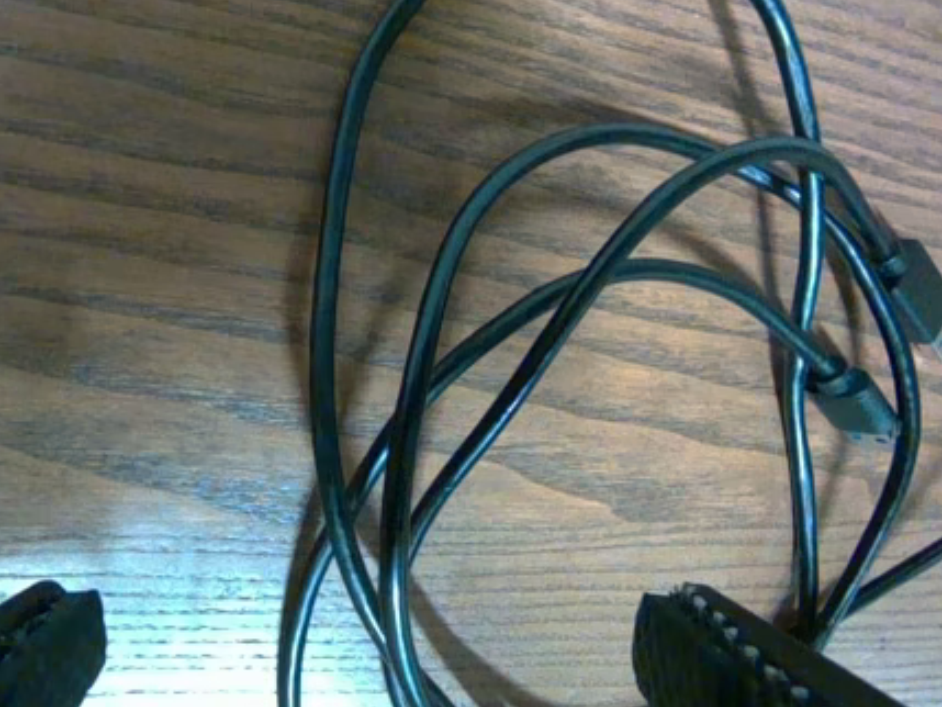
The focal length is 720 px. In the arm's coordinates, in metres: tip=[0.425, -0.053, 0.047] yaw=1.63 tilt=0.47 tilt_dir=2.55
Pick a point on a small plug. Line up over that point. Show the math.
Small plug: at (848, 398)
Spot straight below the gripper: (291, 514)
Offset right in the picture ≈ 0.138 m
Offset up in the picture ≈ 0.022 m
Picture right, in the arm's axes = (cos(yaw), sin(yaw)) = (cos(1.63), sin(1.63)) = (-0.059, 0.998)
Picture up, in the arm's axes = (-sin(yaw), cos(yaw)) = (-0.998, -0.059)
Move = offset right · picture right + offset up · picture up = 0.138 · (-0.059, 0.998) + 0.022 · (-0.998, -0.059) = (-0.030, 0.136) m
Goal = tip + move = (0.425, -0.053) + (-0.030, 0.136) = (0.395, 0.083) m
Distance to move = √((-0.030)² + 0.136²) = 0.139 m
Lined up before moving (within 0.02 m)? 0.139 ≥ 0.02, so no
